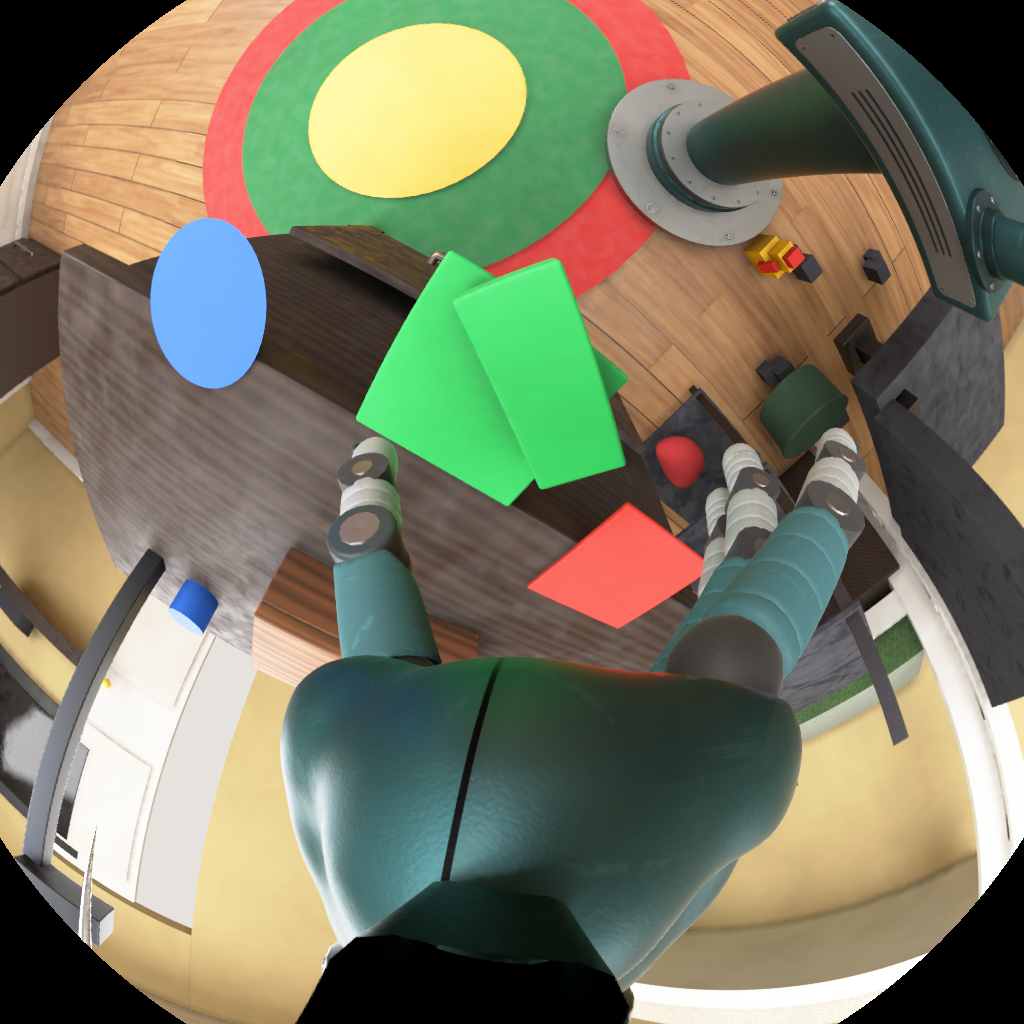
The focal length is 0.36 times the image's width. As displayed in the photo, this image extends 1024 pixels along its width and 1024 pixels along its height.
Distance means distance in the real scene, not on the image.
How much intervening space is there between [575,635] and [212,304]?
0.402m

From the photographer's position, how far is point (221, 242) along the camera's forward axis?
119 mm

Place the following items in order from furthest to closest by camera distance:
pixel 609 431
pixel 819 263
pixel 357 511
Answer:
pixel 819 263 → pixel 609 431 → pixel 357 511

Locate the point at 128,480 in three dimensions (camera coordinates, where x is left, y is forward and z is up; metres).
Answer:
(0.416, 0.238, 0.034)

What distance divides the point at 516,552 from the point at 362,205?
96.6 cm

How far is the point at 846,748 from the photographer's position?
806mm

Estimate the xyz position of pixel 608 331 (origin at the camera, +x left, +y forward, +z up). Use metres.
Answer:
(-0.257, 0.870, 0.480)

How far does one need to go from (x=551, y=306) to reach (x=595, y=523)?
0.266 meters

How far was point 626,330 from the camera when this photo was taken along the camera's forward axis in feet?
2.832

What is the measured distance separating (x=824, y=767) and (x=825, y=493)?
1793 millimetres

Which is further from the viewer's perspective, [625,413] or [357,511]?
[625,413]

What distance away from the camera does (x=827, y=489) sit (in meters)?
0.063

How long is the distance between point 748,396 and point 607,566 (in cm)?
103.4

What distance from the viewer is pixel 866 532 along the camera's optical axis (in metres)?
0.732

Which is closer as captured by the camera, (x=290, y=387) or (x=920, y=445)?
(x=290, y=387)

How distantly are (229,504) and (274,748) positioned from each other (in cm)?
190.3

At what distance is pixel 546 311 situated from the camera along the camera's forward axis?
0.125 m

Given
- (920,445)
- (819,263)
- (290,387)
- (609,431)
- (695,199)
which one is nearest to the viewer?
(609,431)

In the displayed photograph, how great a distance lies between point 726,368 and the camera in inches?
35.28

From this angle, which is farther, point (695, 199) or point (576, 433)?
point (695, 199)

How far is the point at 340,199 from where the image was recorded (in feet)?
2.038

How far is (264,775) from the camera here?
1197 mm

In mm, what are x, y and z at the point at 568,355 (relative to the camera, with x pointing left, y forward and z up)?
(-23, 137, 63)
